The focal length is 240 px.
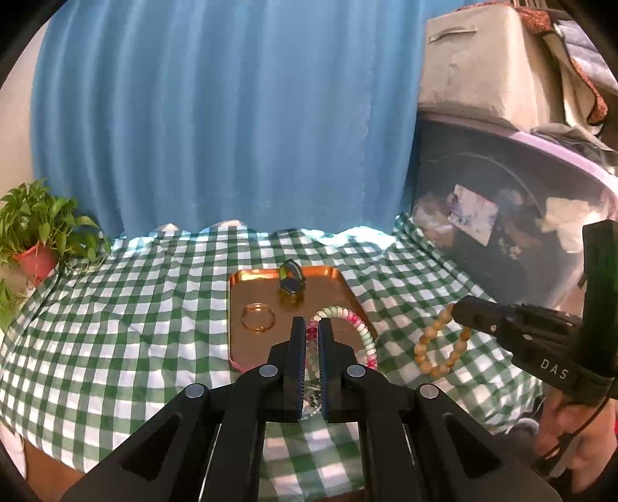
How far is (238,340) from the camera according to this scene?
0.38 meters

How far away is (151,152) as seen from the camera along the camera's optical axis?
1.621ft

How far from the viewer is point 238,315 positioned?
424 millimetres

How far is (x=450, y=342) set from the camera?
394 millimetres

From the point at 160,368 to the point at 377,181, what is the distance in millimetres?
694

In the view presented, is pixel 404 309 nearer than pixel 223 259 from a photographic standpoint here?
Yes

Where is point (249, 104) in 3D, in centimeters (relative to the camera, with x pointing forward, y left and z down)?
(48.1, 14.8, -38.6)

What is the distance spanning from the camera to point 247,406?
59mm

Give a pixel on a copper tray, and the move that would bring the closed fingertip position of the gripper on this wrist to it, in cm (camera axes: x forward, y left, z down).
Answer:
(262, 285), offset (37.4, 10.0, 1.9)

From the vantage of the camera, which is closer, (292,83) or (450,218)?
(292,83)

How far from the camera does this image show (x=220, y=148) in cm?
55.3

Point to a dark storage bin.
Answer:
(502, 201)

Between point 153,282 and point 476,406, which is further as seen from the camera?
point 153,282

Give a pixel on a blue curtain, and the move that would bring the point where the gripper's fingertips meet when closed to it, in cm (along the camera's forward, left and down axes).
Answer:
(216, 115), offset (36.8, 24.0, -41.2)

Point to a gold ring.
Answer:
[257, 317]

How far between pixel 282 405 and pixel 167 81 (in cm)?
70.9

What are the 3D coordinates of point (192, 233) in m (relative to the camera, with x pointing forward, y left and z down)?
(0.661, 0.357, -0.083)

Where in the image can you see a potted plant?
(37, 239)

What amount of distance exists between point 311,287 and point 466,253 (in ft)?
1.38

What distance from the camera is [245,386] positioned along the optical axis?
70mm

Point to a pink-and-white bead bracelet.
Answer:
(359, 328)

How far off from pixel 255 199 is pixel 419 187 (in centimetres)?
52.4

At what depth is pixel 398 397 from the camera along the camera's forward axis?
0.201 feet
